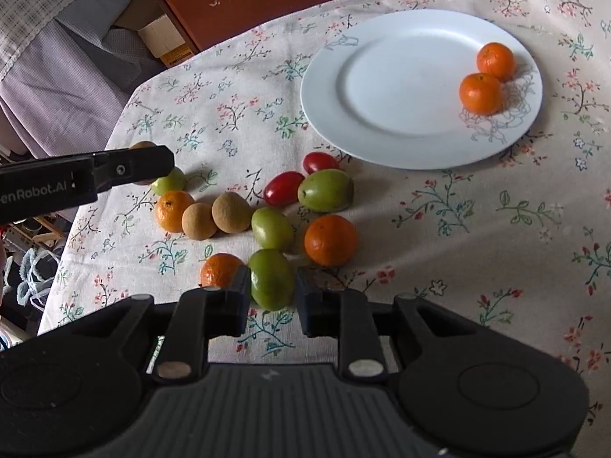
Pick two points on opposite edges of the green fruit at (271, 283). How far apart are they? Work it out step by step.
Physical span ≈ 3.0 cm
Endpoints: (268, 248), (275, 310)
Span in pixels = sqrt((275 - 268)^2 + (310 - 248)^2) = 62 px
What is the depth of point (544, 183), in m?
0.15
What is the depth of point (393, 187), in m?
0.20
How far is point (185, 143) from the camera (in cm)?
33.0
